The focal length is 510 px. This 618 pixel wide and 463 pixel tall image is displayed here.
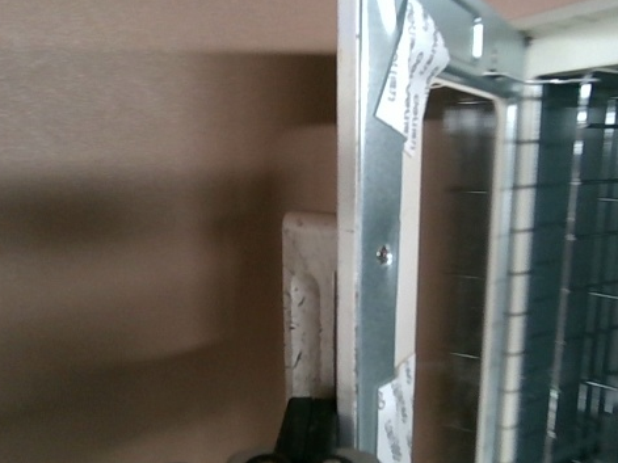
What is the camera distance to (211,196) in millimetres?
232

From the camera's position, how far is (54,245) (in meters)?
0.208

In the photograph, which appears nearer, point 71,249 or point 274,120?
point 71,249

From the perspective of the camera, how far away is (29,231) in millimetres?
204

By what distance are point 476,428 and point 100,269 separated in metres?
0.223

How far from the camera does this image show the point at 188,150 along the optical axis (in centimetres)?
22.5

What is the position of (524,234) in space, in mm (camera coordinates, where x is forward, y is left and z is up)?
(256, -113, -1)

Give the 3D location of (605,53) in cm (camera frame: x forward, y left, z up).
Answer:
(20.0, -12.3, 7.4)

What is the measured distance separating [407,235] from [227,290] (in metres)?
0.116

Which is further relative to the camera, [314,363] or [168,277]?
[168,277]

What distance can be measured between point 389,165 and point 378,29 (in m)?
0.036

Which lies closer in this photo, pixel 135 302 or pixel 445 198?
pixel 135 302

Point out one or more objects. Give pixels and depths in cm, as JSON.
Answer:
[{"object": "white handle", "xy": [311, 322], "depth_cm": 15.9}, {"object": "door", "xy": [366, 192], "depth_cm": 13.3}]

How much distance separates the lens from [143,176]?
0.719 feet

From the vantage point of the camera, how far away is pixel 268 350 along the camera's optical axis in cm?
25.5

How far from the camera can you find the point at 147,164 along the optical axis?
219 millimetres

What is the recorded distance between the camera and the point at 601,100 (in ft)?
0.862

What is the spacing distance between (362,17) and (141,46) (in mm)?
120
